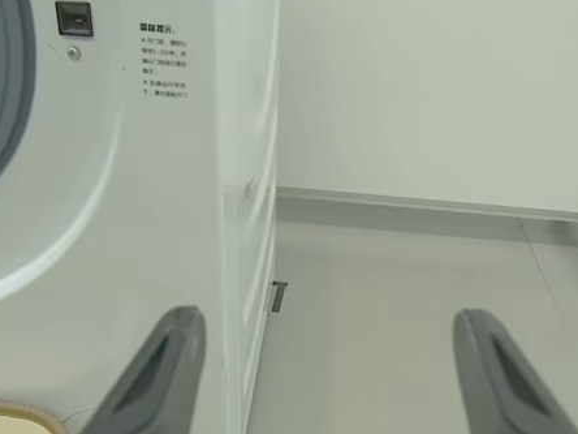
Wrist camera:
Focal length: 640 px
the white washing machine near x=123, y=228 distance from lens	44.0 cm
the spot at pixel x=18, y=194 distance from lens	45.3 cm
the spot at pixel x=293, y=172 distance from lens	106.4 cm
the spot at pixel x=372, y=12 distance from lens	92.7 cm
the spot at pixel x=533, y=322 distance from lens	88.1 cm
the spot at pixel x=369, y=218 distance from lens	114.0 cm
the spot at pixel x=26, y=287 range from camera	46.6 cm
